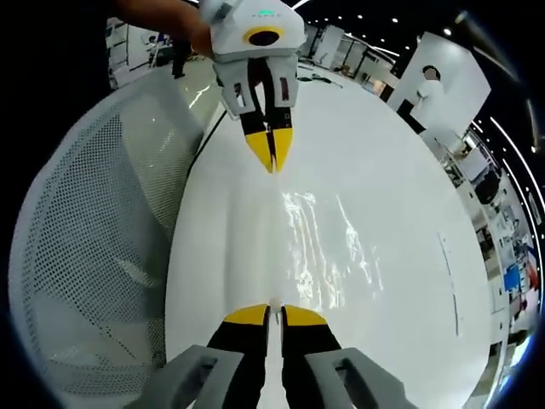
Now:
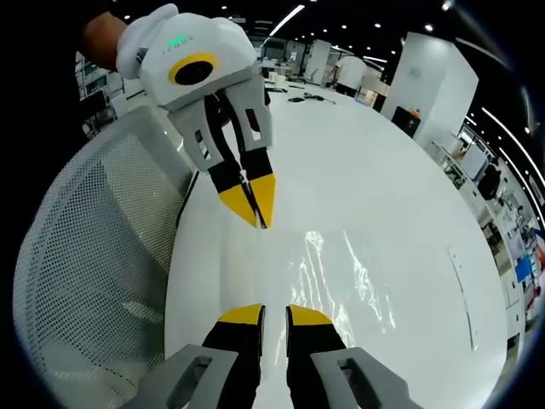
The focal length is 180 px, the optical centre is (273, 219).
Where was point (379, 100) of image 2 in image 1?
[387, 90]
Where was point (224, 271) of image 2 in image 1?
[231, 226]
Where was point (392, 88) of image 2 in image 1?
[402, 81]
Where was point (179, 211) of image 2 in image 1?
[188, 168]
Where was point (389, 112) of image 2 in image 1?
[395, 103]
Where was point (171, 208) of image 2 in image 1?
[180, 166]
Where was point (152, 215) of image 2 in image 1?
[161, 171]
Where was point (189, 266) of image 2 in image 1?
[197, 220]
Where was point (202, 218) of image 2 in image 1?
[211, 176]
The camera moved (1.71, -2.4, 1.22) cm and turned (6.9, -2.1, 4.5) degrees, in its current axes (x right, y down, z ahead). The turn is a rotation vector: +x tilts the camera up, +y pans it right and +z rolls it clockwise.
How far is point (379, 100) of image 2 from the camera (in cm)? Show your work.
Same point in image 1: (387, 90)
Lens distortion: too large to triangulate
Depth ≈ 221.0 cm
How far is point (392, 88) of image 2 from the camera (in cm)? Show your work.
Same point in image 1: (402, 81)
Lens distortion: too large to triangulate
Depth ≈ 172.1 cm
